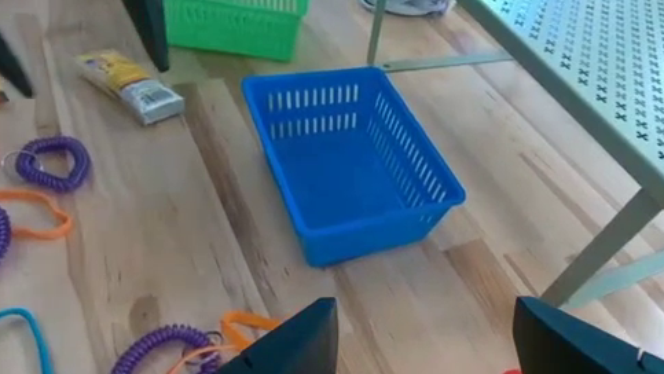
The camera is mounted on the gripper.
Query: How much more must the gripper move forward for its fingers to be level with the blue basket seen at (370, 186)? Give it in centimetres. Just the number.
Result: 25.4
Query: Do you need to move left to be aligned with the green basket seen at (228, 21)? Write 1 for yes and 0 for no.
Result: 1
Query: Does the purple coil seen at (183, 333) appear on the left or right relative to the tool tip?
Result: left
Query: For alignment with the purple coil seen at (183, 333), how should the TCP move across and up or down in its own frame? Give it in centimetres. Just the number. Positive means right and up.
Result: -13.0, -8.4
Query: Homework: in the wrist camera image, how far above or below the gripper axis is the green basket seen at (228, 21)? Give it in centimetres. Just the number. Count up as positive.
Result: 9.8
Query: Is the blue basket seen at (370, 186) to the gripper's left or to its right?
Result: left
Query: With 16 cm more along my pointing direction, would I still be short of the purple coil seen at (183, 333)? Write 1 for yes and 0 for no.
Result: 0
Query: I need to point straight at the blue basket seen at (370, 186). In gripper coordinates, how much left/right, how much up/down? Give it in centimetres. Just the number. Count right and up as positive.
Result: -2.9, -3.3
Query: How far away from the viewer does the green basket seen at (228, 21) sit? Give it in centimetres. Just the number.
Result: 41.4
